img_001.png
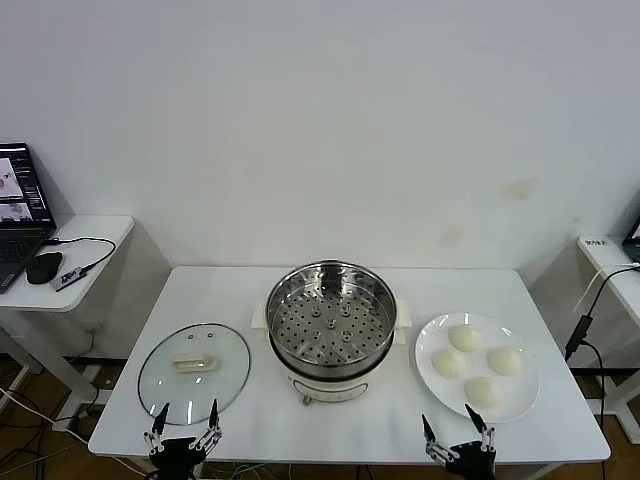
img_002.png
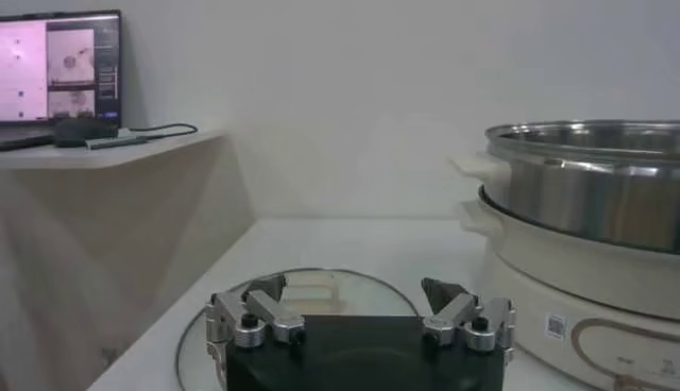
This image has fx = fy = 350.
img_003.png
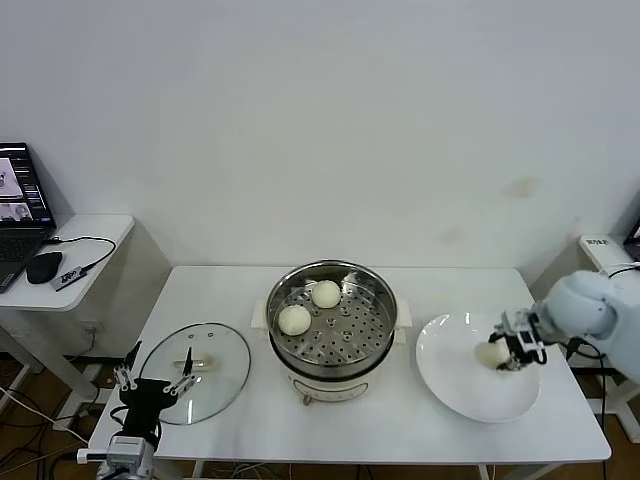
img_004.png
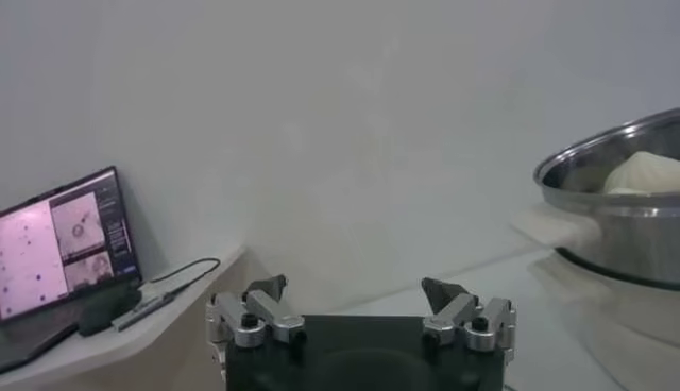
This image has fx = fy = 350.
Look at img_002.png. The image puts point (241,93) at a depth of 77 cm.
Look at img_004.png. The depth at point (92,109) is 76 cm.
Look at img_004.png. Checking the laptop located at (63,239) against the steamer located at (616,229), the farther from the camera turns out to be the laptop.
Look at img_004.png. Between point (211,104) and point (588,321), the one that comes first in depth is point (588,321).
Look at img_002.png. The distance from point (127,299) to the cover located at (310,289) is 78 cm.
